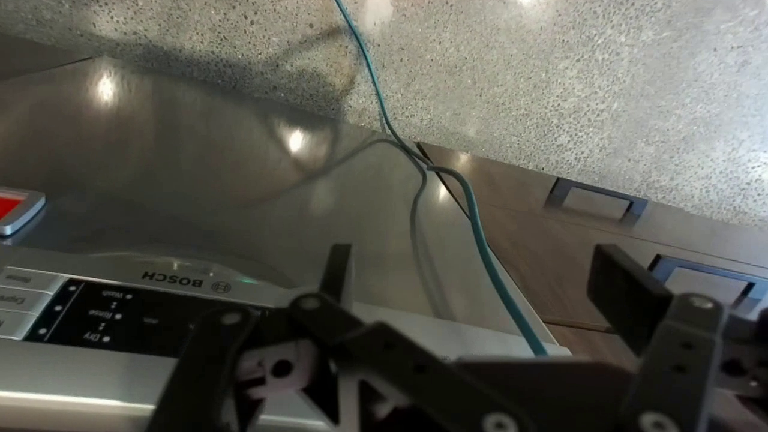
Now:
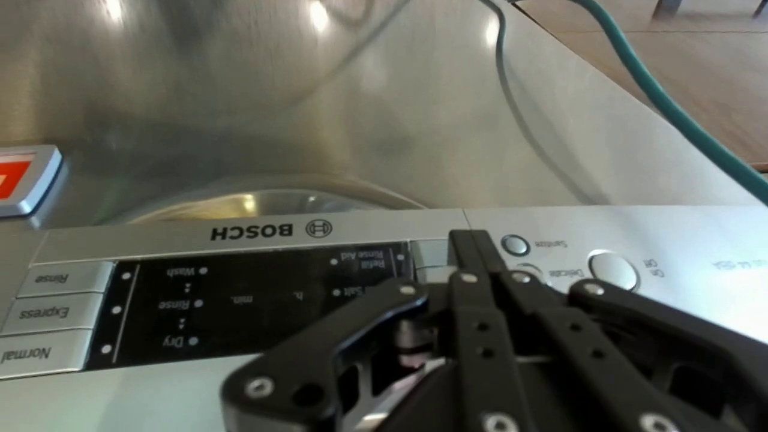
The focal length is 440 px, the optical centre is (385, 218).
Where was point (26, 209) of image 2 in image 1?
[8, 231]
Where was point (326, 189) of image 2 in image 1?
[239, 267]
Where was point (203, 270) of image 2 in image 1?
[128, 296]
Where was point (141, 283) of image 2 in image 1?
[81, 295]
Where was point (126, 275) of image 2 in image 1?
[72, 287]
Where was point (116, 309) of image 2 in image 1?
[58, 307]
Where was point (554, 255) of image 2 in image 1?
hidden
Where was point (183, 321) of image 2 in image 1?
[103, 325]
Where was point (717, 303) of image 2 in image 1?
hidden
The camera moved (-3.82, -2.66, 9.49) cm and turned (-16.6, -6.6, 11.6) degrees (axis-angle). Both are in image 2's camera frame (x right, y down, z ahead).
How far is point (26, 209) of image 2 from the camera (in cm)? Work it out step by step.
Match in image 1: (8, 231)
Lens distortion: small
Corrected for the turn = (8, 231) rotated by (16.6, 6.6, -11.6) degrees = (82, 173)
Disparity in x = 82 − 26 = 56 px
Pixels from centre = 82 − 385 = -303 px
Depth = (focal length × move right − pixels from centre × move ahead) / disparity = (440 × (-3.82) − (-303) × 9.49) / 56 = (-1680.8 − (-2875.47)) / 56 = 1194.67 / 56 = 21.3 cm
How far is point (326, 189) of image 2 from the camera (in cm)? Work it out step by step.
Match in image 1: (239, 267)
Lens distortion: small
Corrected for the turn = (239, 267) rotated by (16.6, 6.6, -11.6) degrees = (293, 162)
Disparity in x = 293 − 326 = -33 px
Pixels from centre = 293 − 385 = -92 px
Depth = (focal length × move right − pixels from centre × move ahead) / disparity = (440 × (-3.82) − (-92) × 9.49) / (-33) = (-1680.8 − (-873.08)) / (-33) = -807.72 / (-33) = 24.5 cm
